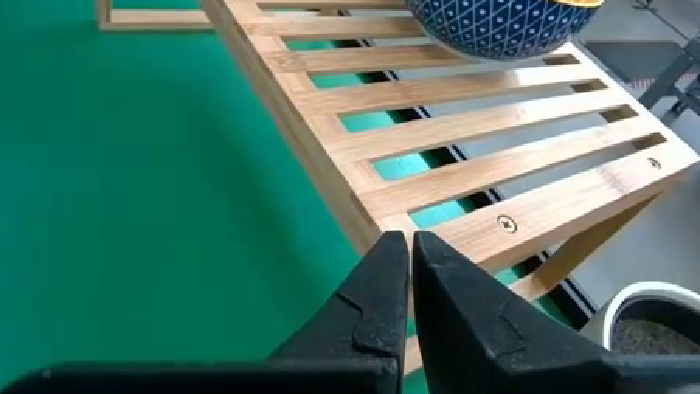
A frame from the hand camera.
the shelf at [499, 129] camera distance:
25 cm
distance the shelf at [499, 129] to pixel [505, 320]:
19 cm
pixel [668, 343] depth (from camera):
26 cm
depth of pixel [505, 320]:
7 cm
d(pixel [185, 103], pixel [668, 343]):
39 cm
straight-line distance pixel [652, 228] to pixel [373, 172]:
225 cm
